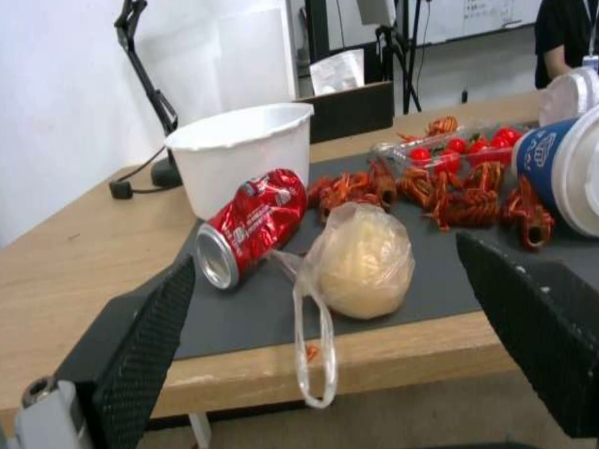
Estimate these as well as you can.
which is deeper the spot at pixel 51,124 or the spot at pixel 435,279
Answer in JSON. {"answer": "spot at pixel 51,124"}
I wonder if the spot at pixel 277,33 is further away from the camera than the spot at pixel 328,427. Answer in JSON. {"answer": false}
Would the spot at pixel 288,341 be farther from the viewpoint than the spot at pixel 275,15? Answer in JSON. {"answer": false}
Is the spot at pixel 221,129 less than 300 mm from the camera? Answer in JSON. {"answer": false}
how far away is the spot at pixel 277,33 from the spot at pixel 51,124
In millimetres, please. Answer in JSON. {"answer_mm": 639}
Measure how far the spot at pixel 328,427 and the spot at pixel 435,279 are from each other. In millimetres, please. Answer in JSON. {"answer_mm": 935}
